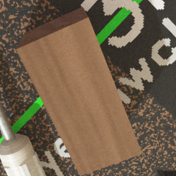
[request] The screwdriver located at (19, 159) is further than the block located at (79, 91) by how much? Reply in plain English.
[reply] The gap is 0.9 inches.
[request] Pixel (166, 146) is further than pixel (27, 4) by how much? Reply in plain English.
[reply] The gap is 1.2 inches.
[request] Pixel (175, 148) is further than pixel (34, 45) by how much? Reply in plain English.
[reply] The gap is 2.1 inches.
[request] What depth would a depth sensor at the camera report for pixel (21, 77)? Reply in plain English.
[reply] About 5.5 inches.
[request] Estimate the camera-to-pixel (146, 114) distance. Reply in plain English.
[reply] 6.0 inches from the camera.
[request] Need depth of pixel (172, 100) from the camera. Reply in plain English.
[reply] Estimated at 5.9 inches.
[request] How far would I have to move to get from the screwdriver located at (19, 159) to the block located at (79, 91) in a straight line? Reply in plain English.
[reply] Close to 1.9 inches.
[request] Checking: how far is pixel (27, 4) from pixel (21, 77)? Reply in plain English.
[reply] About 1.3 inches apart.
